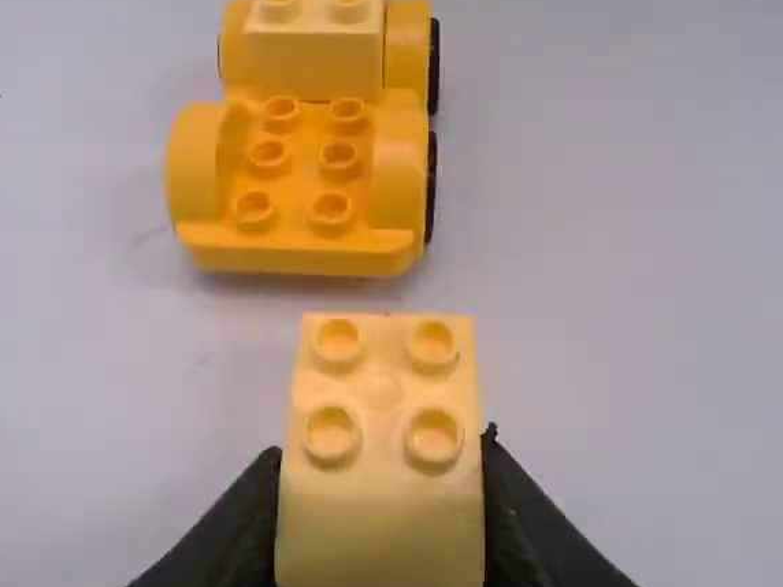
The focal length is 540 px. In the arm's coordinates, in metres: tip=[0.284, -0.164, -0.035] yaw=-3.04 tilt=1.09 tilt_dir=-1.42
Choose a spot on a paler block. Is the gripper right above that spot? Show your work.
Paler block: at (316, 43)
Spot straight below the gripper: (382, 474)
Offset right in the image ≈ -0.014 m
Offset up in the image ≈ 0.091 m
Image right, in the arm's axes = (cos(yaw), sin(yaw)) = (cos(-3.04), sin(-3.04)) = (-0.995, -0.101)
Image up, in the arm's axes = (-sin(yaw), cos(yaw)) = (0.101, -0.995)
Move = offset right × image right + offset up × image up = -0.014 × (-0.995, -0.101) + 0.091 × (0.101, -0.995) = (0.023, -0.089) m
Goal = tip + move = (0.284, -0.164) + (0.023, -0.089) = (0.307, -0.253) m
Length of the move = √(0.023² + (-0.089)²) = 0.092 m
Lined up (within 0.02 m)? 0.092 ≥ 0.02, so no
